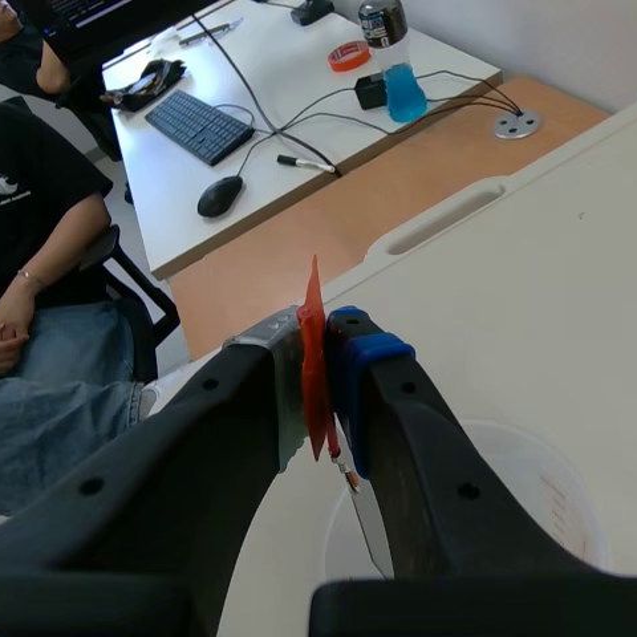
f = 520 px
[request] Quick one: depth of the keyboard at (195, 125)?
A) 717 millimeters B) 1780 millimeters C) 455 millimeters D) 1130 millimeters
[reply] D) 1130 millimeters
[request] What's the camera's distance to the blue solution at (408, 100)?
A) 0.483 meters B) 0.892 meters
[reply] B) 0.892 meters
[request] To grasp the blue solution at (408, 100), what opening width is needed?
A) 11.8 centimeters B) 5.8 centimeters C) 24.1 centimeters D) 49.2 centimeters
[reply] B) 5.8 centimeters
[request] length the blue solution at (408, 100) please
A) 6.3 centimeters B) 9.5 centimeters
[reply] B) 9.5 centimeters
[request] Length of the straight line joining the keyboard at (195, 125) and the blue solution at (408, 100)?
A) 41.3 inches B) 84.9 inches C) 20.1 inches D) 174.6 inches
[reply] C) 20.1 inches
